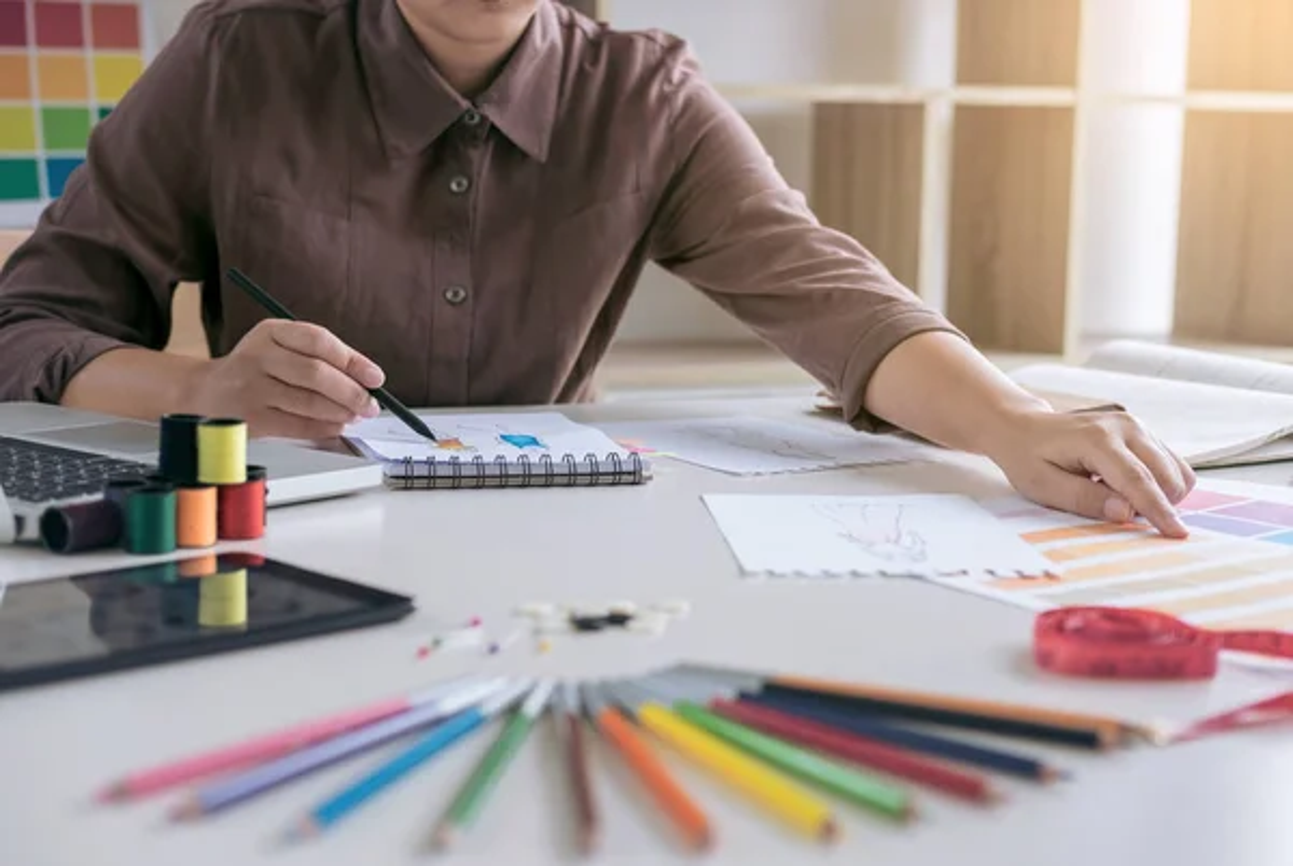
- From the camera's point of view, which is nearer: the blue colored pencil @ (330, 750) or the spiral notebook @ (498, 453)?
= blue colored pencil
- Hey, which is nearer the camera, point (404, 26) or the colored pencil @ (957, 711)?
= colored pencil @ (957, 711)
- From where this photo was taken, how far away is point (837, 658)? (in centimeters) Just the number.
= 104.3
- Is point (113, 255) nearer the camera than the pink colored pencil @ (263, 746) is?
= no
